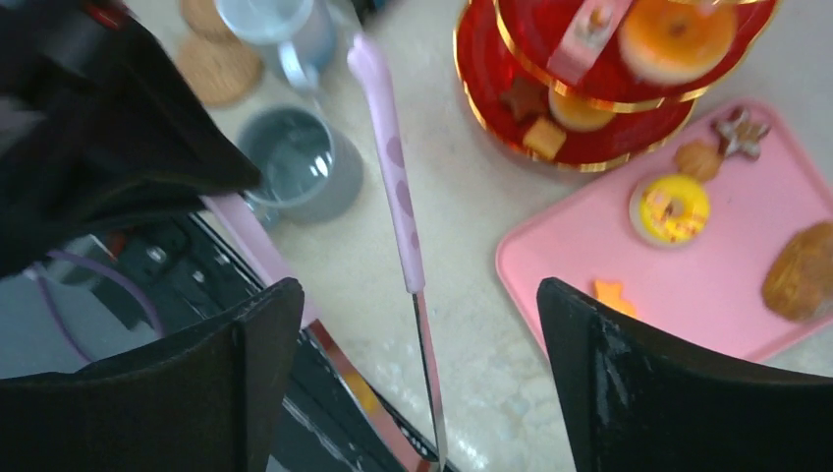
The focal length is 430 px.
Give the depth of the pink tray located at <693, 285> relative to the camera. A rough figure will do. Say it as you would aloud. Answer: Four hundred seven millimetres.
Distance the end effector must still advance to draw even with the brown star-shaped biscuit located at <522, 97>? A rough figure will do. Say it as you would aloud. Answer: Two hundred ninety millimetres.
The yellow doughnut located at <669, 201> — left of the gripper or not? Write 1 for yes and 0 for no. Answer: 0
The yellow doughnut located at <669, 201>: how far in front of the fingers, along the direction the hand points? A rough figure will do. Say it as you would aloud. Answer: One hundred eighty-seven millimetres.
